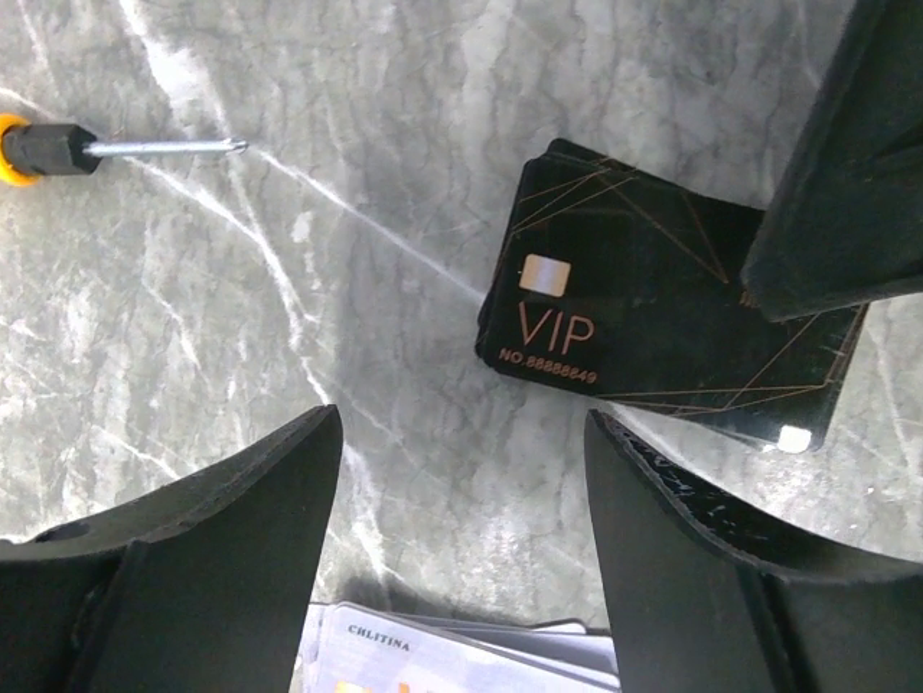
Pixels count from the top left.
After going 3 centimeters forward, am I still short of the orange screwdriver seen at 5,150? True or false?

true

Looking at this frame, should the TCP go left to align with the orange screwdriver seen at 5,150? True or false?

true

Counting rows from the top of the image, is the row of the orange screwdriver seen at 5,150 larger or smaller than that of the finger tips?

smaller

